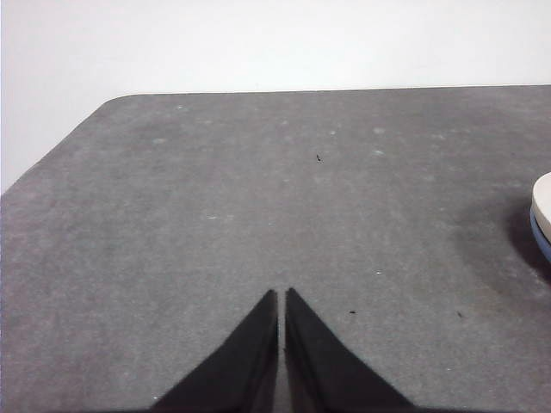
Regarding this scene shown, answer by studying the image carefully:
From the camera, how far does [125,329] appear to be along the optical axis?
260 mm

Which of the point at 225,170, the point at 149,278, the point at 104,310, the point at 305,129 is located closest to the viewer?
the point at 104,310

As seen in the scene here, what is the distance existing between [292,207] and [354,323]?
14.9 cm

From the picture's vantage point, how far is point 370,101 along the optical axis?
649 millimetres

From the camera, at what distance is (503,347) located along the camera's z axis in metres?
0.246

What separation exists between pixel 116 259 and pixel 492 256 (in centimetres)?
30.5

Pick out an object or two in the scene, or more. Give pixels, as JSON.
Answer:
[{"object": "white plate", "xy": [542, 201]}]

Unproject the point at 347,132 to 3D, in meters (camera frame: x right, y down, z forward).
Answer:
(0.090, -0.103, 0.541)

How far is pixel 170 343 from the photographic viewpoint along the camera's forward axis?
25.0 centimetres

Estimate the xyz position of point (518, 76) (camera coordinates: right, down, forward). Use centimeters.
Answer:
(42.2, -23.4, 70.0)

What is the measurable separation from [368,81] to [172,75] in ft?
1.121

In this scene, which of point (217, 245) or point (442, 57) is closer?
point (217, 245)

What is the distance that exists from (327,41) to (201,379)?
66.4cm

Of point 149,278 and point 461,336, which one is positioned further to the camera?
point 149,278

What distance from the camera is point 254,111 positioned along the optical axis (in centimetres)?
61.8

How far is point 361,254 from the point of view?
1.057 ft

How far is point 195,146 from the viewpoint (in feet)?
1.664

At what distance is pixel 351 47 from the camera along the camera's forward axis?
66.2 centimetres
